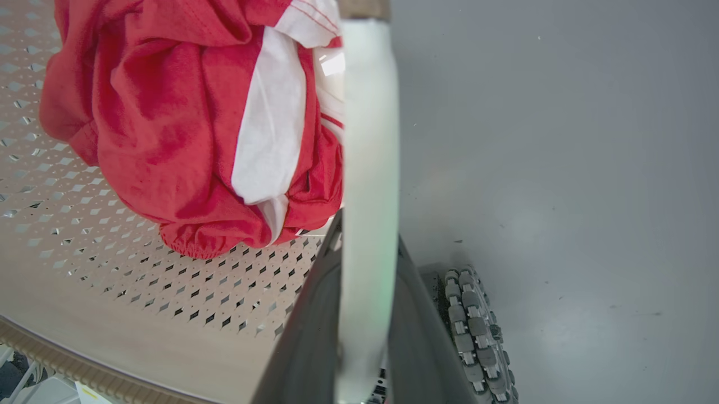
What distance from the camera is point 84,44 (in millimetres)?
175
